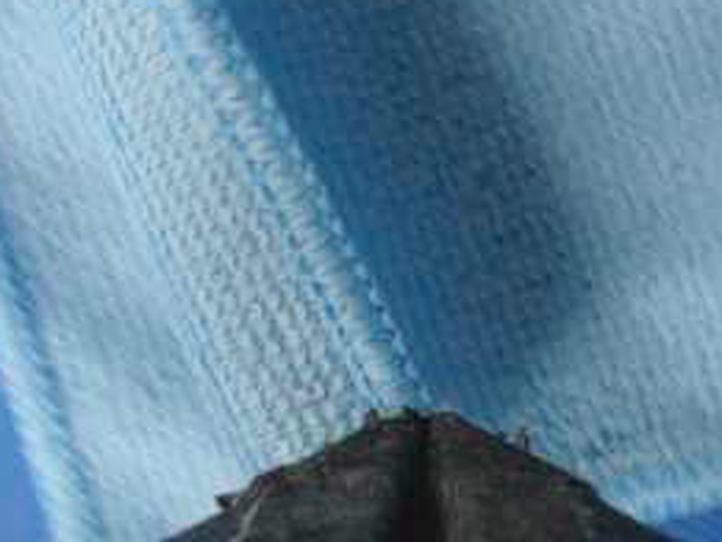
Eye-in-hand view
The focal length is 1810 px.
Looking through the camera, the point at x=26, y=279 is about 0.203 meters away.
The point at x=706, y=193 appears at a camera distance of 0.184 meters.
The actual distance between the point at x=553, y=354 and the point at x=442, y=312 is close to 0.012 meters.
